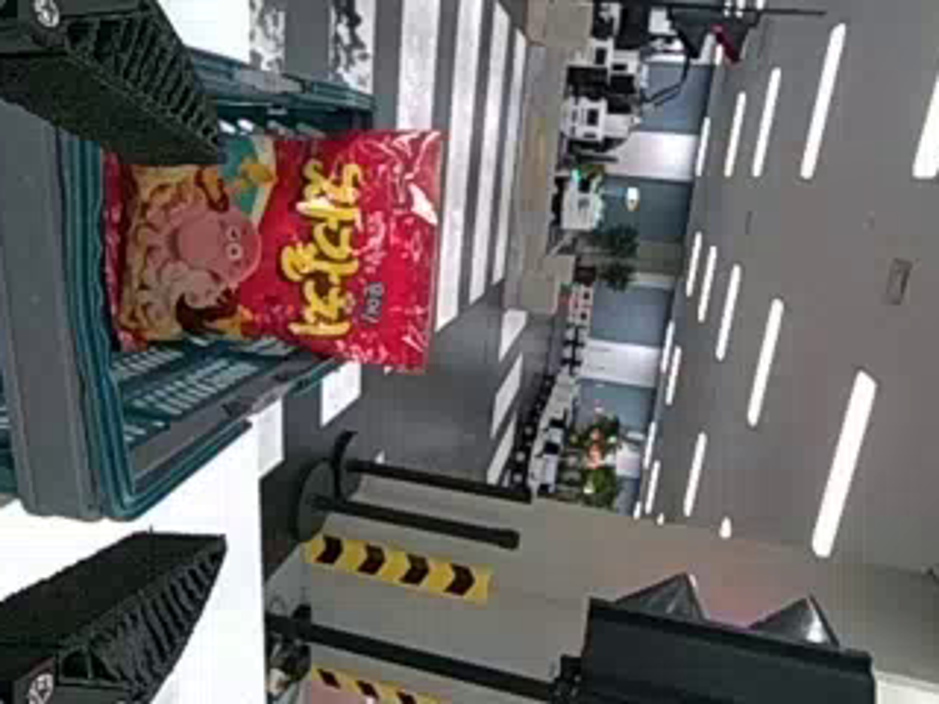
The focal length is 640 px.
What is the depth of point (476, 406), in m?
6.115
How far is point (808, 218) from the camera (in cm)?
551.3
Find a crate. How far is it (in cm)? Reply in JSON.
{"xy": [80, 426], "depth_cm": 25.5}
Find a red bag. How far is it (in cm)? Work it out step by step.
Pixel: (274, 242)
Edges: (274, 139), (274, 332)
Size in pixels = 332 - 139 = 193 px
Real size ~ 13.8 cm
Depth = focal length * real size / size in pixels = 640 * 13.8 / 193 = 45.8 cm
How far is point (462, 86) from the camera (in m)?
4.006
